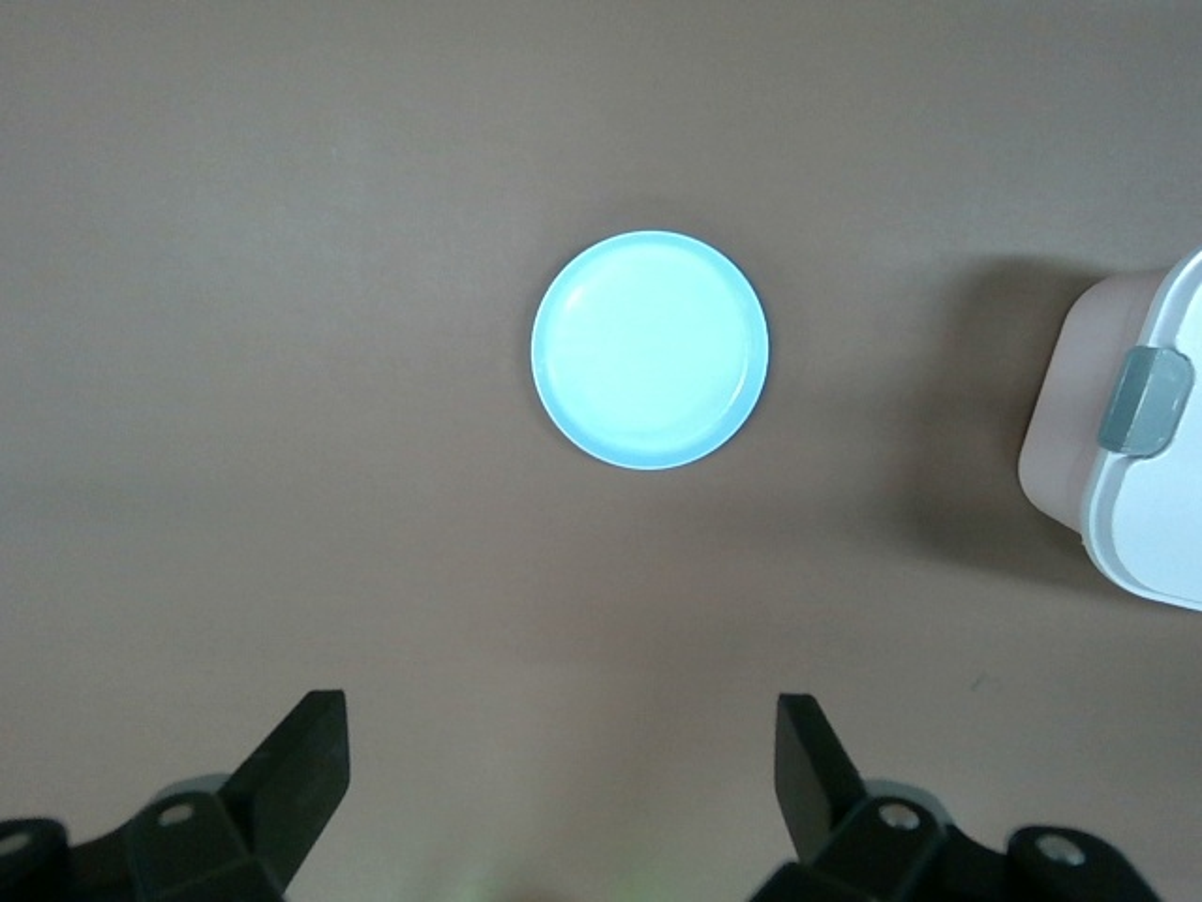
### Suppose a toy car drives from the grey latch straight to the photo's left side. Does it have to cross the middle of the photo?
yes

### To move the grey latch toward the frame edge it is already nearest, should the wrist yaw left or right?
left

